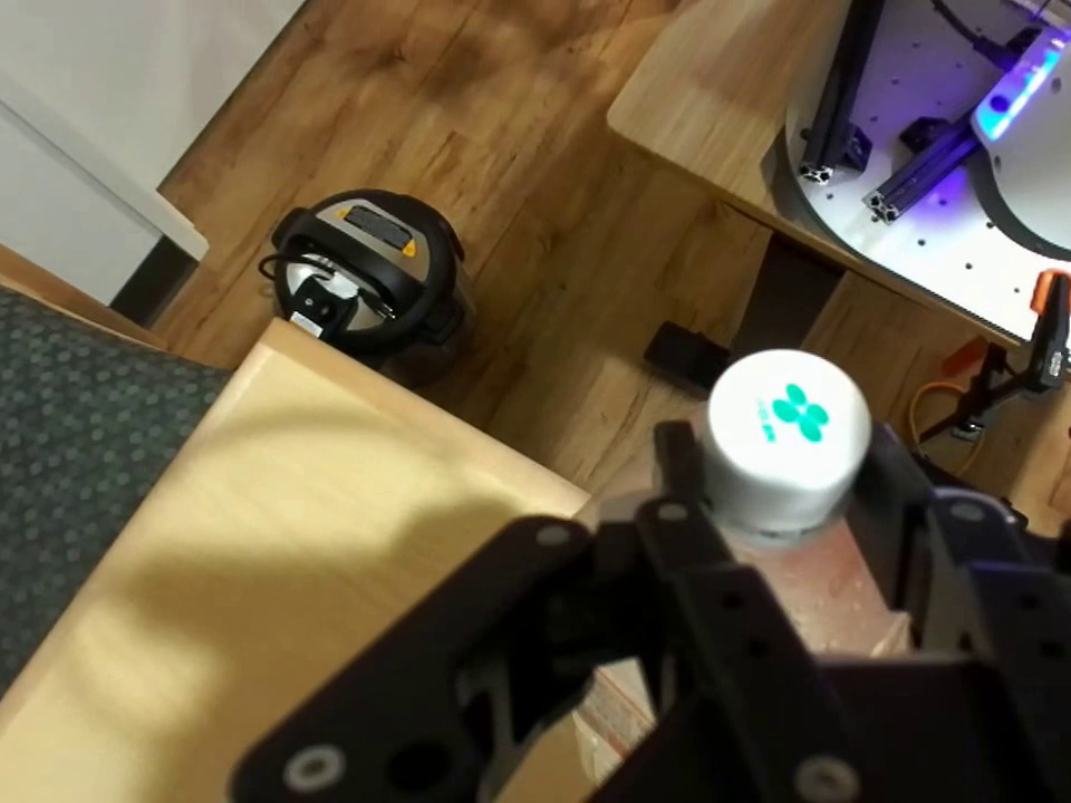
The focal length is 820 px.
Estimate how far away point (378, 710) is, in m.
0.086
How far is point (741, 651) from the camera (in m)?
0.089
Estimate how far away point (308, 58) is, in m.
1.649
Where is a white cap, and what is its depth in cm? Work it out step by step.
Pixel: (787, 434)
Opposite edges: (755, 536), (807, 352)
Span in the image = sqrt((807 - 755)^2 + (536 - 352)^2) = 191 px
Actual span ≈ 3.7 cm
Depth = focal length * actual span / span in the image = 820 * 3.7 / 191 = 15.9 cm
